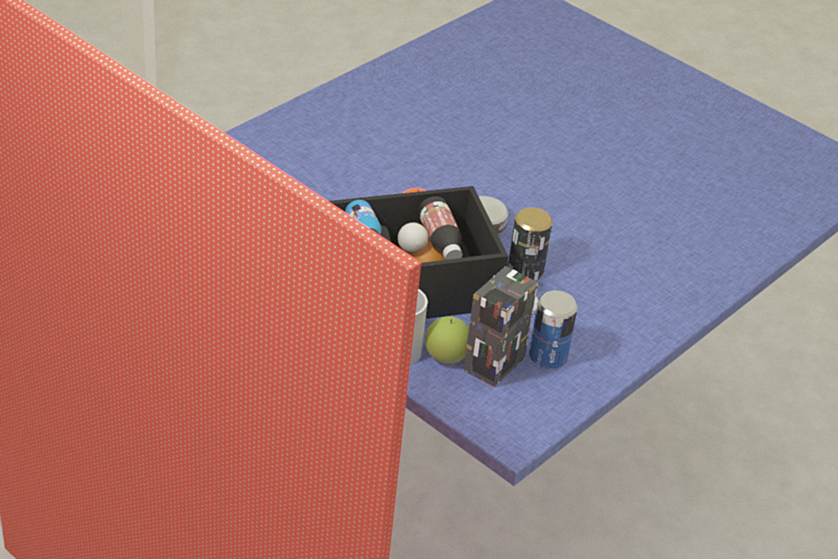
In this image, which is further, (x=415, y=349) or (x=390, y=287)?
(x=415, y=349)

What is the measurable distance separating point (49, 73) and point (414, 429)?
61.58 inches

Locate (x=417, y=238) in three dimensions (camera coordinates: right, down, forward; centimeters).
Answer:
(-0.2, -7.1, 263.8)

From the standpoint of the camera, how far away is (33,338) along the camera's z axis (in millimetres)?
2632

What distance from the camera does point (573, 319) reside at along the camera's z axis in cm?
251.9

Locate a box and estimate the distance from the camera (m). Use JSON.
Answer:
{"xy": [499, 326], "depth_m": 2.452}

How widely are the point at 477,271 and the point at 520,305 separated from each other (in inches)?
6.54

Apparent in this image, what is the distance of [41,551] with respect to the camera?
3042mm

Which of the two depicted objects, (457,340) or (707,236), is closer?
(457,340)

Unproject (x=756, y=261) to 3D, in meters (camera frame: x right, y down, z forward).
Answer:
(0.620, -0.033, 2.847)

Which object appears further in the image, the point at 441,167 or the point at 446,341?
the point at 441,167

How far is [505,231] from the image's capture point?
9.367ft

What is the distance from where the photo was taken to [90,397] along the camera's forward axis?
8.456ft

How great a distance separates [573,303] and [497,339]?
14.9cm

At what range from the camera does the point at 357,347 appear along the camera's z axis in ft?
6.435

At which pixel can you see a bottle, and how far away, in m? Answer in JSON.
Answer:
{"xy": [441, 227], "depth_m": 2.645}

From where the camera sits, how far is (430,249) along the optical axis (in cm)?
267.4

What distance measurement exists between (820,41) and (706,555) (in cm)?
229.5

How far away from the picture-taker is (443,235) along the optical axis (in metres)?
2.636
